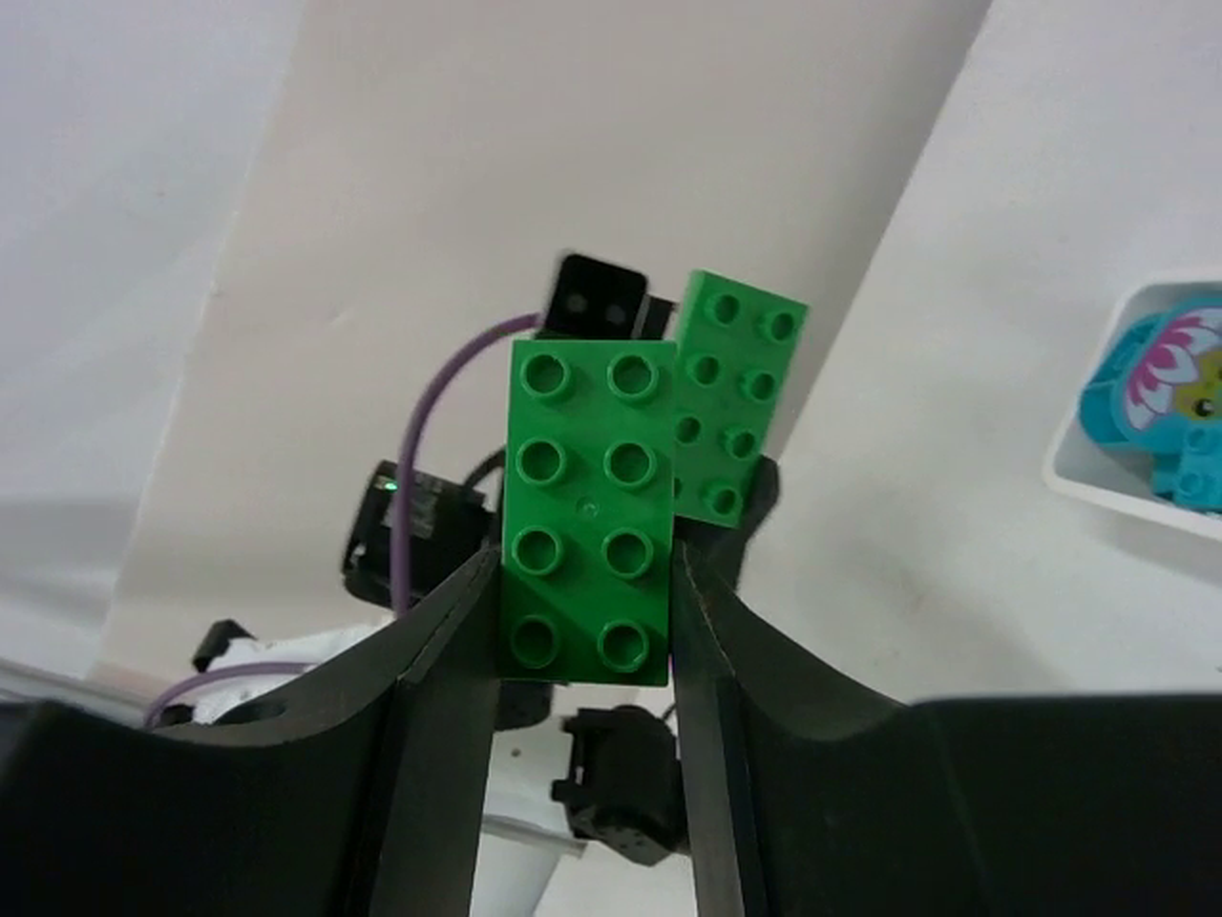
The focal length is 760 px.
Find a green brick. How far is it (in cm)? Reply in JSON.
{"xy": [592, 402], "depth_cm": 13.6}
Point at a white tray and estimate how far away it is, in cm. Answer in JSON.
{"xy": [1083, 472], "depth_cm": 31.6}
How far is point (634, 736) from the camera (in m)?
0.503
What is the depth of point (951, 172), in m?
0.609
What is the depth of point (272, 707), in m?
0.075
